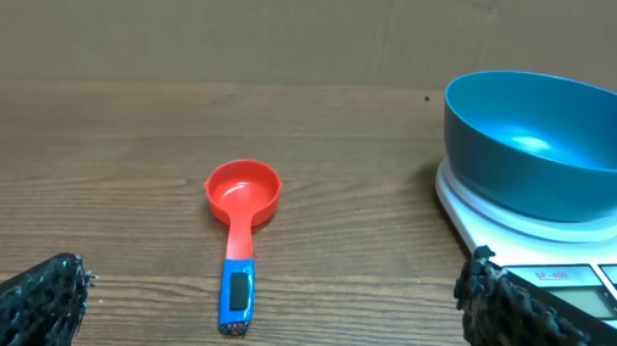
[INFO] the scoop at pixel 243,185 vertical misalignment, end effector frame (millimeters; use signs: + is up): -125
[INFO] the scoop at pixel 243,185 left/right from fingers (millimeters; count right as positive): -32
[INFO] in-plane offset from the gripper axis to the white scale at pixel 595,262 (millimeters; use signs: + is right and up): [232, -136]
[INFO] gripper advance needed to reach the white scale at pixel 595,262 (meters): 0.147
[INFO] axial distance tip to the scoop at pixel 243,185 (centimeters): 23.2
